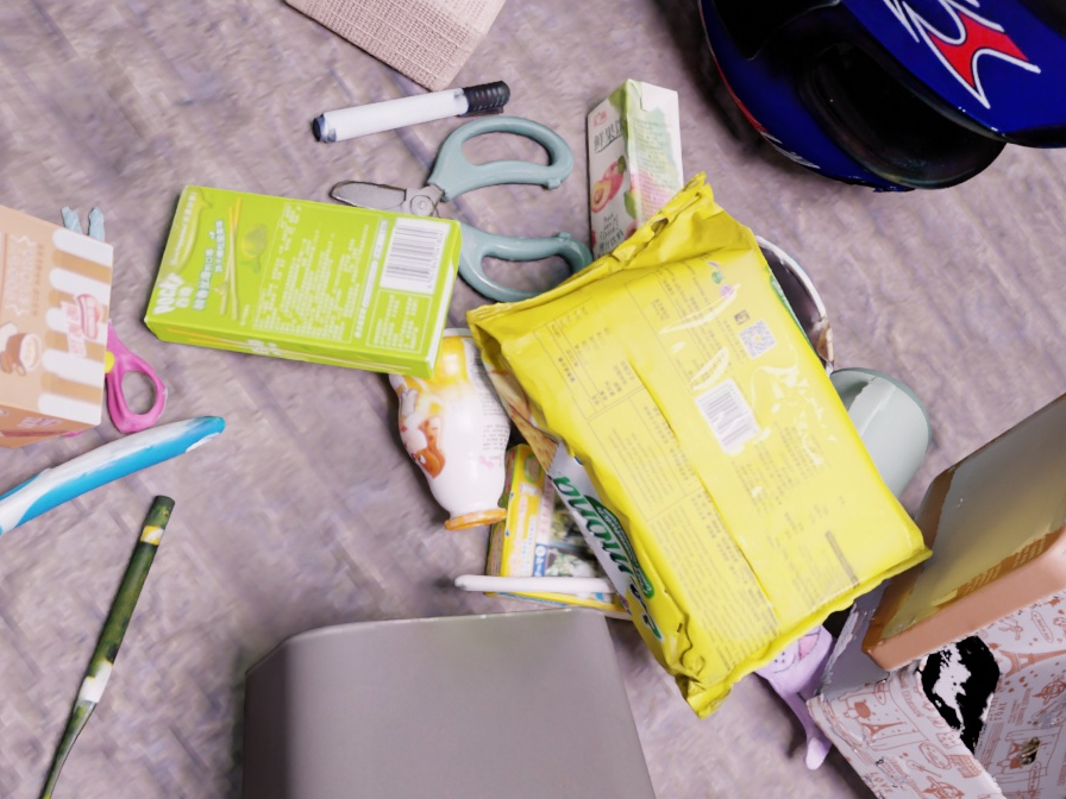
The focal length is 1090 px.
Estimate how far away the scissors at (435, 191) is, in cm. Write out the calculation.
Opposite edges: (331, 191), (591, 261)
Actual size across the view ≈ 16.6 cm
Apparent size = √((591 - 331)² + (261 - 191)²) = 269 px
Distance = focal length · actual size / apparent size = 1090 · 16.6 / 269 = 67.3 cm
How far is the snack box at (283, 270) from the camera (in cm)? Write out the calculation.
Opposite edges: (161, 258), (451, 298)
Actual size across the view ≈ 15.8 cm
Apparent size = √((451 - 161)² + (298 - 258)²) = 293 px
Distance = focal length · actual size / apparent size = 1090 · 15.8 / 293 = 58.8 cm
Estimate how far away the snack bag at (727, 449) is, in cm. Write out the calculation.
Opposite edges: (595, 262), (814, 629)
Actual size across the view ≈ 22.3 cm
Apparent size = √((814 - 595)² + (629 - 262)²) = 427 px
Distance = focal length · actual size / apparent size = 1090 · 22.3 / 427 = 56.9 cm
